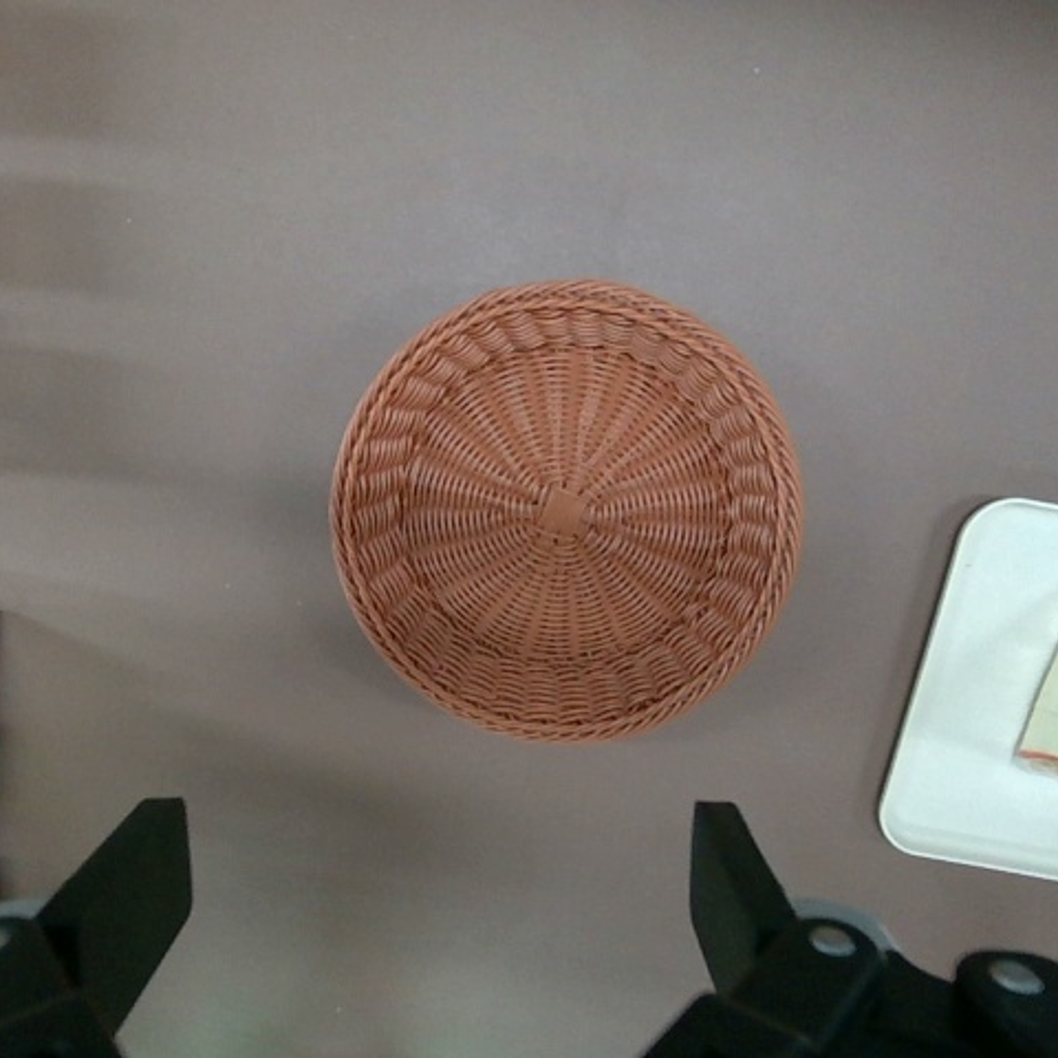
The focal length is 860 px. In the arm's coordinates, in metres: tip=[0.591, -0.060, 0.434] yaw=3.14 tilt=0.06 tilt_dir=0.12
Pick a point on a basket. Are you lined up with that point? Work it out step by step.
Basket: pixel (563, 510)
Where the gripper would land: (528, 510)
Offset right in the image: about 0.023 m
Offset up in the image: about 0.000 m
Image right, in the arm's axes = (cos(yaw), sin(yaw)) = (cos(3.14), sin(3.14)) = (-1.000, 0.002)
Image up, in the arm's axes = (-sin(yaw), cos(yaw)) = (-0.002, -1.000)
Move = offset right * image right + offset up * image up = 0.023 * (-1.000, 0.002) + 0.000 * (-0.002, -1.000) = (-0.023, 0.000) m
Target = tip + move = (0.591, -0.060) + (-0.023, 0.000) = (0.568, -0.060) m
Length of the move = sqrt((-0.023)^2 + 0.000^2) = 0.023 m
Lined up (within 0.02 m)? 0.023 >= 0.02, so no
